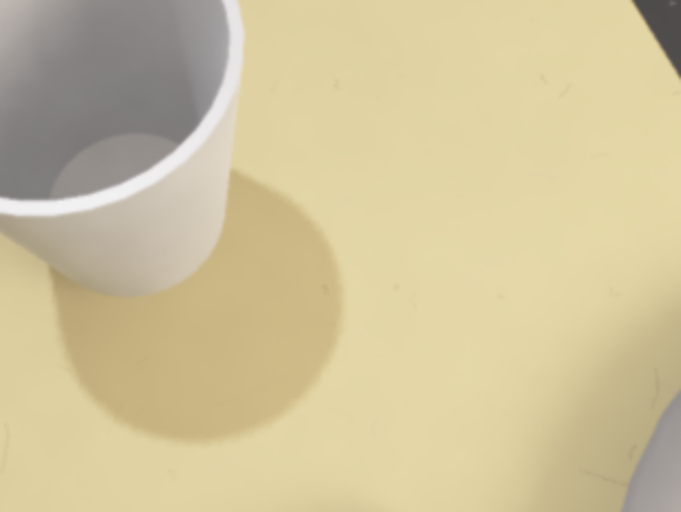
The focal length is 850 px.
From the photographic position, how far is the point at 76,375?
25.5 centimetres

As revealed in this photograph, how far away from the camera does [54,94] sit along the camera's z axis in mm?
253

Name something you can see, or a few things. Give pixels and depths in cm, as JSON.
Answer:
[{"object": "cup", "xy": [67, 85], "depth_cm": 25.3}]

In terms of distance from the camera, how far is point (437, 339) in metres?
0.26

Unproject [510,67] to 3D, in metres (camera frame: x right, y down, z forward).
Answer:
(0.060, -0.066, 0.300)

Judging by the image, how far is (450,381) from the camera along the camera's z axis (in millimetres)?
258

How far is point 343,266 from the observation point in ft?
0.89

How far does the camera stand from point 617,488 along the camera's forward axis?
0.25 m

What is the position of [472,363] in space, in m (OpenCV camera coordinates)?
(0.041, 0.033, 0.260)

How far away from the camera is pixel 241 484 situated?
24.5cm

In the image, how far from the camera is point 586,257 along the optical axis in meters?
0.28
